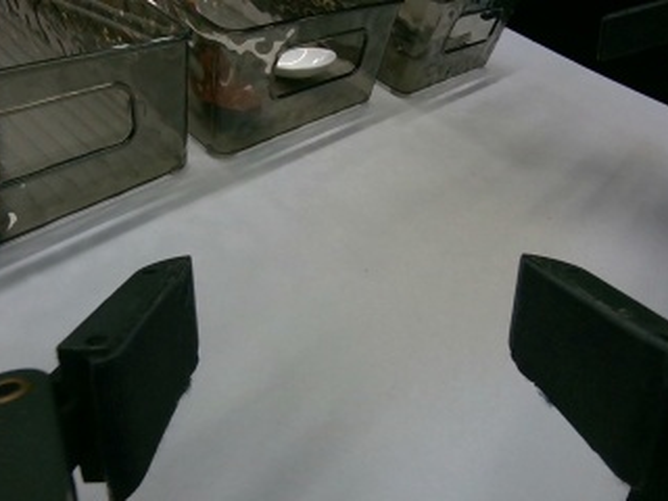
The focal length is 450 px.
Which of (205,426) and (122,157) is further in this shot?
(122,157)

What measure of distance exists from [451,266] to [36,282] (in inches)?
7.96

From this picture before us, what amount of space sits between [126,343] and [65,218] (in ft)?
0.575

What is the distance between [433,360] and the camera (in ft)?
0.684

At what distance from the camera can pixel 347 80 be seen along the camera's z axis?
0.312 m

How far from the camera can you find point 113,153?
0.684ft

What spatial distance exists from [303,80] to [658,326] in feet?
0.831

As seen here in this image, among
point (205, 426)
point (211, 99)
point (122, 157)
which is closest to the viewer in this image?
point (205, 426)

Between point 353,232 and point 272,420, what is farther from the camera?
point 353,232

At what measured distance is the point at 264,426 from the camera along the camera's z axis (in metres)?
0.170

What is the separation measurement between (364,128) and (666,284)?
220 mm

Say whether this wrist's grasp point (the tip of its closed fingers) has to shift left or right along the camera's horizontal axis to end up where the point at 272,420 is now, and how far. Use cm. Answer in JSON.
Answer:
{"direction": "left", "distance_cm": 2.9}

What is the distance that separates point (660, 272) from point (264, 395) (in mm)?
267

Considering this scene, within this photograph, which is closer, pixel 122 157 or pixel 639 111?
pixel 122 157

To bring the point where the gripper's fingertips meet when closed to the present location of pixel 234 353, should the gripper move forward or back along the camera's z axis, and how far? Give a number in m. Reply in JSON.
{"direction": "forward", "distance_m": 0.073}

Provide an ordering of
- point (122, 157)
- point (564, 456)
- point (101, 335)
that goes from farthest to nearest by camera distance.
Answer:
point (122, 157) > point (564, 456) > point (101, 335)

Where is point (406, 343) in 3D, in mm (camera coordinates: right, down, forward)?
(33, 43, 211)

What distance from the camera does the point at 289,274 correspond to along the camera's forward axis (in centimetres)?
22.2

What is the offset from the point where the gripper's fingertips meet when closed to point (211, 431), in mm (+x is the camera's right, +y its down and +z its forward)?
(-51, 59, 50)

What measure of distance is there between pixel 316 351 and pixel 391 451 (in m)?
0.050

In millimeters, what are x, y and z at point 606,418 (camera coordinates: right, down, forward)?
(44, 27, 74)

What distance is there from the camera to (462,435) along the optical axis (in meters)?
0.187

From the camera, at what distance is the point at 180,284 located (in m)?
0.088

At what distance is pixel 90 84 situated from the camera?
0.585 ft

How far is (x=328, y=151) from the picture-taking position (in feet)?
0.983

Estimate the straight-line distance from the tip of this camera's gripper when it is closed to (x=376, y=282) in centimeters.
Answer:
12.0

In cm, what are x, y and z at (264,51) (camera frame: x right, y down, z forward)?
(-3.7, -10.4, 23.5)
